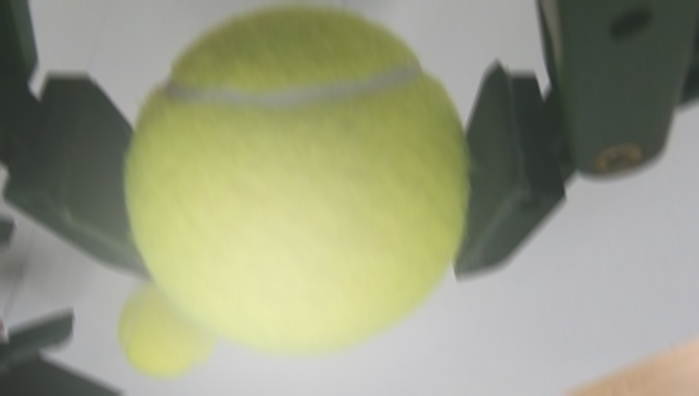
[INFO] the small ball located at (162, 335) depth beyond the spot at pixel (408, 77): 20.1 centimetres
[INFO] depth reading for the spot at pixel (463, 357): 32.1 centimetres
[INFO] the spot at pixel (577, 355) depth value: 30.3 centimetres
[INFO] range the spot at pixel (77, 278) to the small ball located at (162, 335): 12.4 centimetres
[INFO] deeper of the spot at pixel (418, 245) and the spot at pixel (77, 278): The spot at pixel (77, 278)
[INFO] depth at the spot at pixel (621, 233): 24.1 centimetres
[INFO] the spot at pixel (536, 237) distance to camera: 25.0 centimetres
